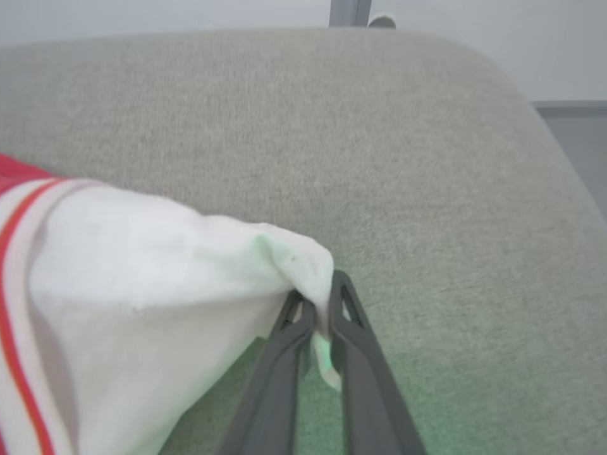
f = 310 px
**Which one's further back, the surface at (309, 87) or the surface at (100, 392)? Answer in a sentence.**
The surface at (309, 87) is further away.

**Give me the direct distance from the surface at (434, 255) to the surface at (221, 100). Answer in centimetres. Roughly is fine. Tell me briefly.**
roughly 14 cm

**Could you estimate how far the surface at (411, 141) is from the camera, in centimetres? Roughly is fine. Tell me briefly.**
Maybe 18 cm.

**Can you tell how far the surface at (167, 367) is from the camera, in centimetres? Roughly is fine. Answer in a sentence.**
Its depth is about 10 cm.

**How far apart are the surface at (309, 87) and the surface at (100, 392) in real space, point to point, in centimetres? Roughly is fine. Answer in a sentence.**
The distance is about 18 cm.

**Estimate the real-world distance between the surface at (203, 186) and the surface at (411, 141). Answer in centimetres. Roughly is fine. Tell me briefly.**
Just about 12 cm.

